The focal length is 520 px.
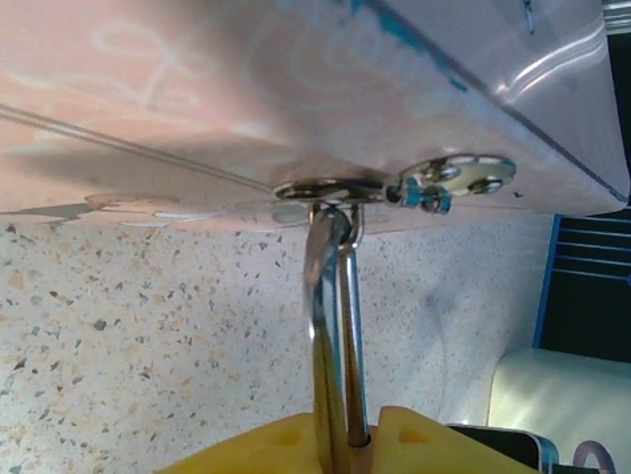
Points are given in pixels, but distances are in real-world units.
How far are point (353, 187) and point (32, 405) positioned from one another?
118 millimetres

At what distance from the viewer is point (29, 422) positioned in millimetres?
139

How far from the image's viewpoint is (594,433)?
412 mm

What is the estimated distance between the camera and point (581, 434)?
41.8cm

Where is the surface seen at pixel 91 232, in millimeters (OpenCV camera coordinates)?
(-63, -1, 148)

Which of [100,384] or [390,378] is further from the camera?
[390,378]

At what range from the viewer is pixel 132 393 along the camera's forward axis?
0.163m

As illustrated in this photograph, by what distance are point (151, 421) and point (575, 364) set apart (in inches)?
16.62

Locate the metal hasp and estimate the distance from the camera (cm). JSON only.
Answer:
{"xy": [373, 185], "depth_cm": 6.9}

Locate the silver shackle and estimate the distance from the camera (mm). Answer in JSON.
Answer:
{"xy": [330, 290], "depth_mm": 64}

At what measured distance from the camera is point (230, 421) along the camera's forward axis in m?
0.200

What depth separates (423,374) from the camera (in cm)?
34.3

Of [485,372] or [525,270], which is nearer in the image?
[485,372]

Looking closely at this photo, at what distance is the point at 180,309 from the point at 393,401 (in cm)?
18.0

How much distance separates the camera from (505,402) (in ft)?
1.513

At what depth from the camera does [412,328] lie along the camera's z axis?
1.054ft

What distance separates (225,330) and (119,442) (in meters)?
0.051

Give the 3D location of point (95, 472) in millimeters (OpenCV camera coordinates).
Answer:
(-66, 70, 155)

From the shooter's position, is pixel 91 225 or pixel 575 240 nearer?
pixel 91 225
